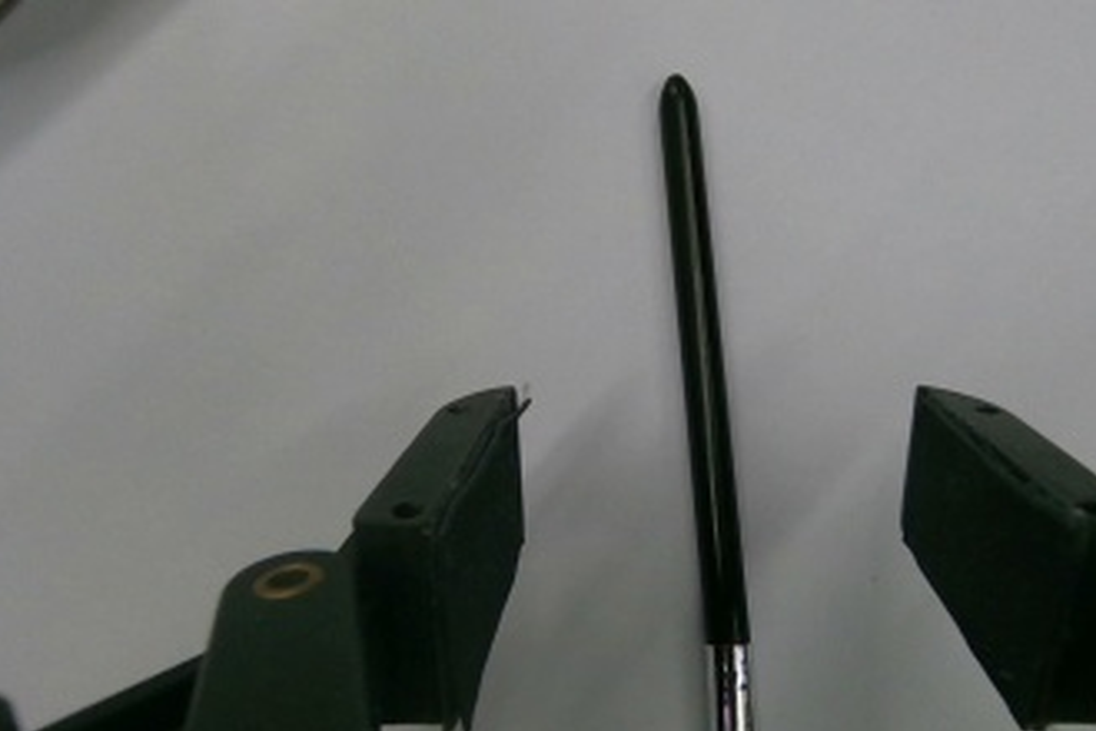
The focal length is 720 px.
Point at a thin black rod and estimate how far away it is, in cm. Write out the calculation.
Position in the image: (702, 353)
Edge pixels: (675, 77), (729, 643)
Span in the image = sqrt((729 - 675)^2 + (643 - 77)^2) = 569 px
True span ≈ 10.3 cm
Distance from the camera = focal length * true span / span in the image = 720 * 10.3 / 569 = 13.0 cm
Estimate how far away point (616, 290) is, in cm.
13.2
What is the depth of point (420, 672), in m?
0.067
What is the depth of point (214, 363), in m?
0.131
